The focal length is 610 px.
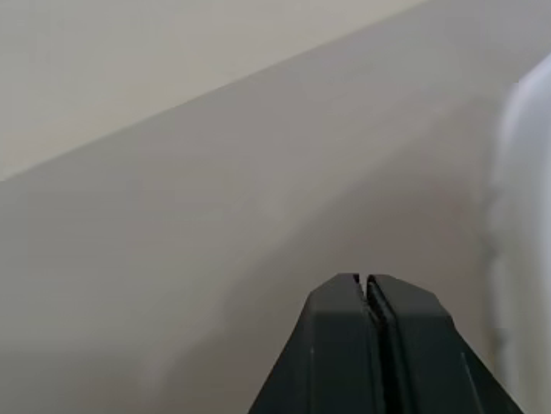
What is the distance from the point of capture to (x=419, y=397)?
0.06 metres

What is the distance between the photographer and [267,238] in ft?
0.59

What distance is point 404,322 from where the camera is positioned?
71mm

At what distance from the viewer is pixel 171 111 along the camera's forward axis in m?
0.24

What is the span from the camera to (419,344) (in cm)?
6.8

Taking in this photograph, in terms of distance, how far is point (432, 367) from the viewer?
0.213 ft
